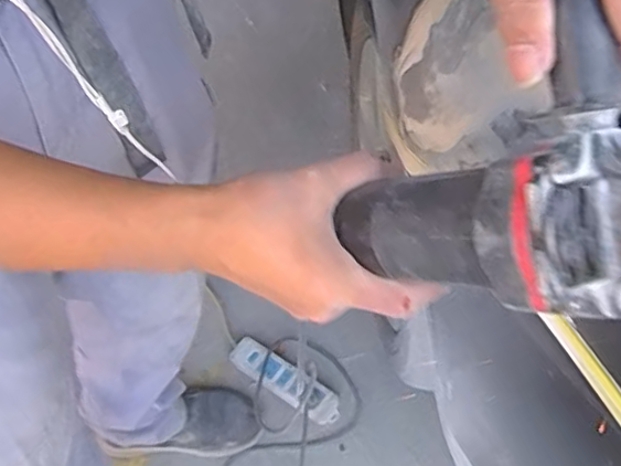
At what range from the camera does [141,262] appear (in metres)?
0.356

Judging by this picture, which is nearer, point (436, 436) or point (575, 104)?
point (575, 104)

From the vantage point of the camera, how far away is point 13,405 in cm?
53.7

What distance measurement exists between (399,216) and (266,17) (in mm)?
1537

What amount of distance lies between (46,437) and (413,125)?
0.431m

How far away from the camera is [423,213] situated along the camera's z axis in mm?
298

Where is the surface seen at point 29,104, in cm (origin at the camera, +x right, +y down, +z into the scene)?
(-20.0, -9.2, 45.8)

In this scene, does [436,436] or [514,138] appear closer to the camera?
[514,138]

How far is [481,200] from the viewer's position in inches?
10.43

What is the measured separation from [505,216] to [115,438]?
2.782ft

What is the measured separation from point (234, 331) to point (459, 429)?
1.934 ft

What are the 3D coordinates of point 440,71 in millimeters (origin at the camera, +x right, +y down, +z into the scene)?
(104, -129, 513)

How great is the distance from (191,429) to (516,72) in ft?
2.889

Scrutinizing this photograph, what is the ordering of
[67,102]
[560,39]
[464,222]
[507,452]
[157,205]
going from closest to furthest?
[560,39]
[464,222]
[157,205]
[67,102]
[507,452]

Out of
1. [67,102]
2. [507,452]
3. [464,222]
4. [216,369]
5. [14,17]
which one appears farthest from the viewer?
[216,369]

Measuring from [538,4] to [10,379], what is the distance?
48.8 cm

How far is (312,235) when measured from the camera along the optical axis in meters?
0.347

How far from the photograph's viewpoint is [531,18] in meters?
0.237

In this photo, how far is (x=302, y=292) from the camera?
13.72 inches

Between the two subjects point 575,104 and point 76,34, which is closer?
point 575,104

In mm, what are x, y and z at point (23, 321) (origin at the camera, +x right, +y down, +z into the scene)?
(-241, 75, 540)

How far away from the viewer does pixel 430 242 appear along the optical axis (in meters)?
0.297

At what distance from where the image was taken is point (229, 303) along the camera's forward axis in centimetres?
118.6
